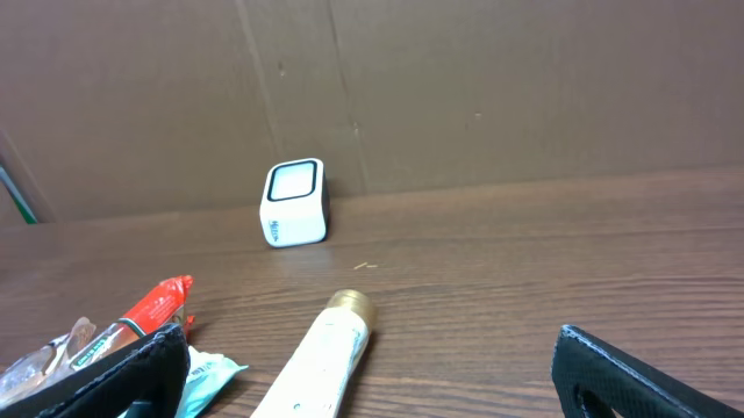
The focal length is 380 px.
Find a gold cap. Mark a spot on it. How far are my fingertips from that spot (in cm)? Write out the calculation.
Where the fingertips would meet: pixel (367, 345), depth ≈ 9.5 cm
Gold cap: pixel (350, 300), depth ≈ 34.0 cm
Ahead = object depth − fingertip depth = 34.0 − 9.5 = 24.5 cm
Right of the fingertips ≈ -1.6 cm
Down from the fingertips ≈ 4.9 cm
Straight-line distance = √(ahead² + right² + down²) = √(24.5² + (-1.6)² + 4.9²) = 25.0 cm
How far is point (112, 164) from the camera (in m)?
0.770
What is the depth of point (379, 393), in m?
0.296
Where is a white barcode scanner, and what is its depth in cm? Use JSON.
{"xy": [295, 202], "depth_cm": 52.3}
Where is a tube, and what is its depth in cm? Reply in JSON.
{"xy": [306, 390], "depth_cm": 26.9}
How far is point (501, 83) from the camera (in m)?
0.539
